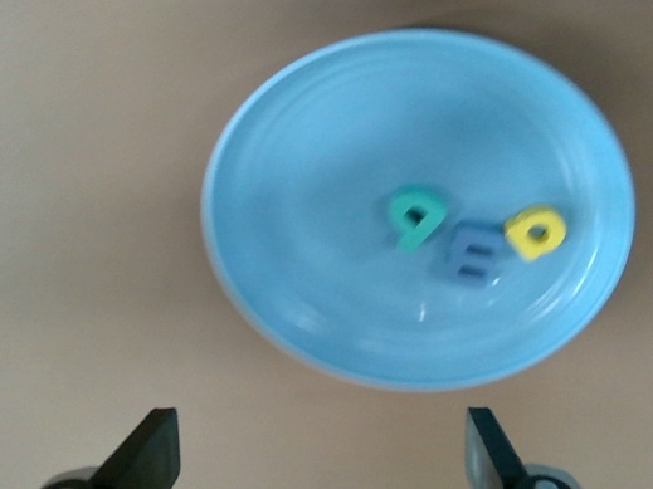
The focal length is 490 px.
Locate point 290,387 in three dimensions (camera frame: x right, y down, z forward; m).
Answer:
(-0.024, 0.097, 0.333)

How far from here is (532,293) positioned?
0.245 m

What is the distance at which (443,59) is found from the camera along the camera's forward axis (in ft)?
0.619

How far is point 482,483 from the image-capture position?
0.424ft

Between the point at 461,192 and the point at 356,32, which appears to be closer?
the point at 356,32

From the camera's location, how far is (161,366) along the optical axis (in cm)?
34.0

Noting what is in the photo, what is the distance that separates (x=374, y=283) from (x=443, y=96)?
10.8cm

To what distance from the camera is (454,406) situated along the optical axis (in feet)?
1.042

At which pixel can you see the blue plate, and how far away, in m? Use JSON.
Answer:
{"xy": [325, 142], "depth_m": 0.225}

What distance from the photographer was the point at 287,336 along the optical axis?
27.6 centimetres

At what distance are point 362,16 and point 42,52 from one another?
148 millimetres

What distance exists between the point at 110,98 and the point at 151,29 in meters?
0.042

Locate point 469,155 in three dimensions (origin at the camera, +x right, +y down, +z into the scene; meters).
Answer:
(0.065, -0.040, 0.216)

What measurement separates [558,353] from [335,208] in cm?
15.9

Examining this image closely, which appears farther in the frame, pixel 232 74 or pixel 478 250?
pixel 478 250

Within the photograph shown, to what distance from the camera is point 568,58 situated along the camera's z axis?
7.49 inches

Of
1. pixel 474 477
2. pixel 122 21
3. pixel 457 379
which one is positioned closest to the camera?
pixel 474 477

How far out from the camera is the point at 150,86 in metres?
0.228
